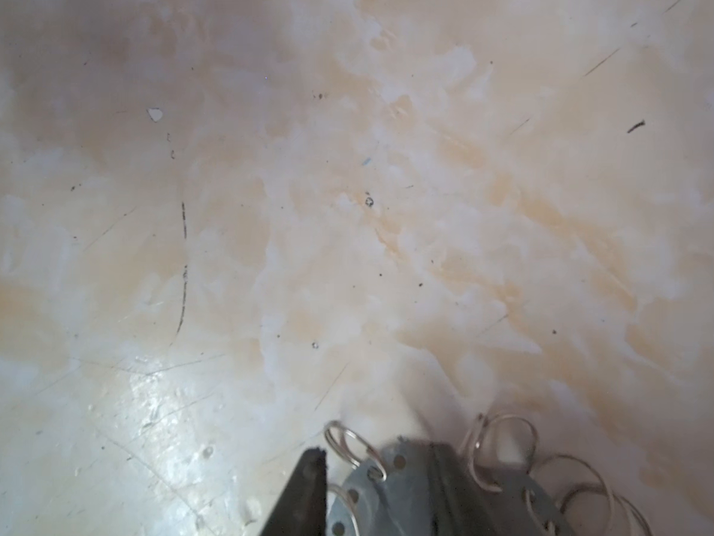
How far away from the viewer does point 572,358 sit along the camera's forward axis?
126 millimetres

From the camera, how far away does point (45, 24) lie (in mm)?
194

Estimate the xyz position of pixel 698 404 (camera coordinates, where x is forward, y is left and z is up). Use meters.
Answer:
(0.117, -0.102, -0.038)

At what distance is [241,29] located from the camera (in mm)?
171

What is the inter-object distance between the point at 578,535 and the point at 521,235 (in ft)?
0.279

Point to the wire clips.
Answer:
(570, 499)

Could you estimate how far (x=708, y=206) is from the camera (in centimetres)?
12.4

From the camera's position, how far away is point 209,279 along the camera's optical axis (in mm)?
155

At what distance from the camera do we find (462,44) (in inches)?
5.91

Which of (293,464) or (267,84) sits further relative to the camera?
(267,84)

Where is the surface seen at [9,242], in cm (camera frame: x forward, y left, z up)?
(17.6, 14.6, 1.0)

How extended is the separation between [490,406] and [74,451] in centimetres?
14.9

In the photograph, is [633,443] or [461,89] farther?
[461,89]

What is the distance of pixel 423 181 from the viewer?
14.4 cm

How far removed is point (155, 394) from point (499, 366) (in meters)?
0.122

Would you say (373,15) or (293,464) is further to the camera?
(373,15)

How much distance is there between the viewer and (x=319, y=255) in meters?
0.148

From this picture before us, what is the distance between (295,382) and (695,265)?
134mm
